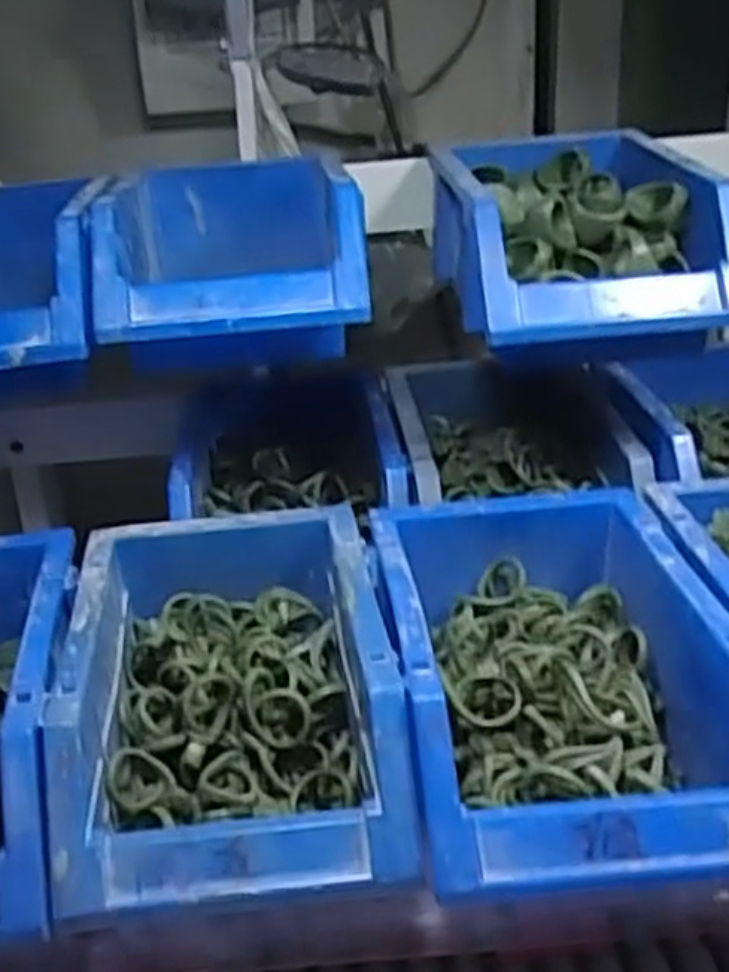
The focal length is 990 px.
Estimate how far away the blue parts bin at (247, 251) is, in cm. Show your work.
Endpoints: (91, 266), (369, 268)
Real size ≈ 14.5 cm
Size in pixels = √((369 - 91)² + (268 - 266)²) = 278 px
Distance from the camera = focal length × real size / size in pixels = 990 × 14.5 / 278 = 51.6 cm
